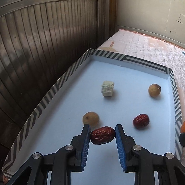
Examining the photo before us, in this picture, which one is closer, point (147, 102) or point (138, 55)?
point (147, 102)

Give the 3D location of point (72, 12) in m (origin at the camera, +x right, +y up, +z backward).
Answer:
(-0.083, 0.308, -0.332)

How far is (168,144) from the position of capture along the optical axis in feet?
0.427

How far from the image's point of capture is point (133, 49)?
35.5 cm

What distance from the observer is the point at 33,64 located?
0.872ft

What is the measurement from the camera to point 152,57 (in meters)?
0.320

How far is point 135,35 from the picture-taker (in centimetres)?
49.8

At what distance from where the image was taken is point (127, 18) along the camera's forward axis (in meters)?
0.630

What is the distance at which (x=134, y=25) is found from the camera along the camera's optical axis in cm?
64.8

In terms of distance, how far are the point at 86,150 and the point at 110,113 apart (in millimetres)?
106

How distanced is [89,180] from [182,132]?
131 mm

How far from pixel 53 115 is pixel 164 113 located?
0.671 ft

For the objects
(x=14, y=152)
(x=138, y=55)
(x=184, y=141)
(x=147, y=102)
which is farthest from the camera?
(x=138, y=55)

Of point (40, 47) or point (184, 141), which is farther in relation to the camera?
point (40, 47)

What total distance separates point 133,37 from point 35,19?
434mm

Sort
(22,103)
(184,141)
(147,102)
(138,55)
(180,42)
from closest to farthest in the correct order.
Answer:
1. (184,141)
2. (147,102)
3. (22,103)
4. (138,55)
5. (180,42)

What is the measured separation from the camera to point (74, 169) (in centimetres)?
6.2

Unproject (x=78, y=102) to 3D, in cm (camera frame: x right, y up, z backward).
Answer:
(-2.5, -1.8, -20.0)

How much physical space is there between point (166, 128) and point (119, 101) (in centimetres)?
10.1

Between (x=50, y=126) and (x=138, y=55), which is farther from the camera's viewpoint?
(x=138, y=55)

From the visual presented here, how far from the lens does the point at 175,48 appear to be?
412mm

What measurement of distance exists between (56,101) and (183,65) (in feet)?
1.458

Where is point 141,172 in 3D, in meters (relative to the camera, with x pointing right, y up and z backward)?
(0.029, -0.047, -0.047)
